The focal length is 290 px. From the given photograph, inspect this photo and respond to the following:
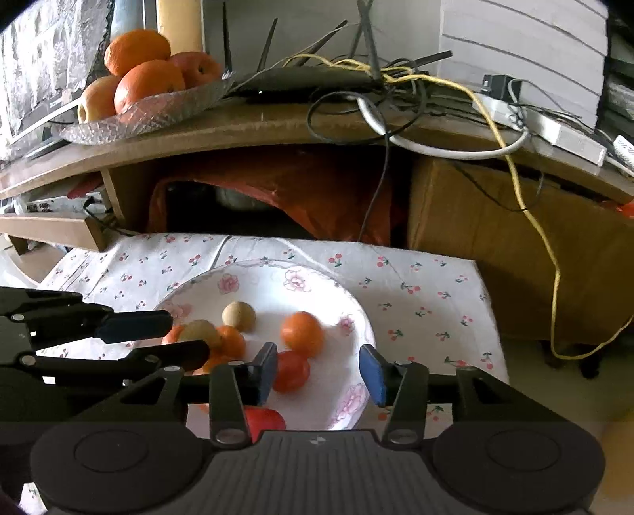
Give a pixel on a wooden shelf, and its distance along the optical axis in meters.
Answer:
(277, 126), 0.241 meters

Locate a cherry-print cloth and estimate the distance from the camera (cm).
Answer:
(416, 300), 25.4 cm

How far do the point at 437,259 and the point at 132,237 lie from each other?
0.38 metres

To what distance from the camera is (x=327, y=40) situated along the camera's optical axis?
42.7 cm

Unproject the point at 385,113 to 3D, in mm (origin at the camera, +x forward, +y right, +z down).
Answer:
(244, 62, -156)

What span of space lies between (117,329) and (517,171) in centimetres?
36.1

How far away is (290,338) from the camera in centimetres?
20.4

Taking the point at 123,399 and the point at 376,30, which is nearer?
the point at 123,399

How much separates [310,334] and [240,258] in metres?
0.14

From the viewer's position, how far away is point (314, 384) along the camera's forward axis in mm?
194

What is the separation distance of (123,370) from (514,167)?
0.34 m

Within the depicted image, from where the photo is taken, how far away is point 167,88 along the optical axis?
0.732 feet

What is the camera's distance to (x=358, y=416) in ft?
0.49

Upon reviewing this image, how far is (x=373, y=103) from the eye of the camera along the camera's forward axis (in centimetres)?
23.9

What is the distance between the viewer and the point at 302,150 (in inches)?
14.68

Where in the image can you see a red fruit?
(291, 371)

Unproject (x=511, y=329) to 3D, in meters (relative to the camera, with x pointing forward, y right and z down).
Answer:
(0.360, 0.279, 0.074)

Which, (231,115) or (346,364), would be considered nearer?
(346,364)

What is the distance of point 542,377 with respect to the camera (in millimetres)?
444

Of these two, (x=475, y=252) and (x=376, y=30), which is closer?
(x=475, y=252)
